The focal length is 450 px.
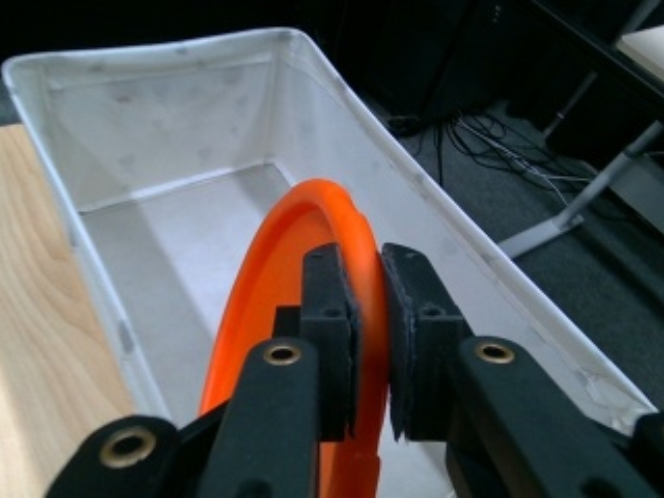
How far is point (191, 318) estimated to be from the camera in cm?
45.6

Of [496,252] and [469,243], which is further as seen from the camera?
[469,243]

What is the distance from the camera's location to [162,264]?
1.583 feet

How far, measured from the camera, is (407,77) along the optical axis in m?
1.641

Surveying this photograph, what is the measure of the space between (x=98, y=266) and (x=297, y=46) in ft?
1.078

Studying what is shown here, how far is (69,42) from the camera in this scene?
3.737 feet

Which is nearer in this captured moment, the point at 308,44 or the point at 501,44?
the point at 308,44

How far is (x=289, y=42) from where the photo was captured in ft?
1.555

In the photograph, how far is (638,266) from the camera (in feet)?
5.483

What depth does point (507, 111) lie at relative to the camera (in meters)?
2.058

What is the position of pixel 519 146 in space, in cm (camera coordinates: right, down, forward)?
(79.9, -43.7, 192.8)

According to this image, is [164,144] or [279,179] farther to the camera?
[279,179]

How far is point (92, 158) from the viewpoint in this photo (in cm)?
44.8

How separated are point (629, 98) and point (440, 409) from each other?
102.6 cm

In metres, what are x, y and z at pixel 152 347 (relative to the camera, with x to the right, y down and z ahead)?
(-0.173, 0.095, 0.431)

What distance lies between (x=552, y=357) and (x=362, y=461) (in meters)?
0.318

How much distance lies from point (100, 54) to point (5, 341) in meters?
0.269

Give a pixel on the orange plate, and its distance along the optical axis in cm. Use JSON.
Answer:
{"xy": [260, 293], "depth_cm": 21.3}
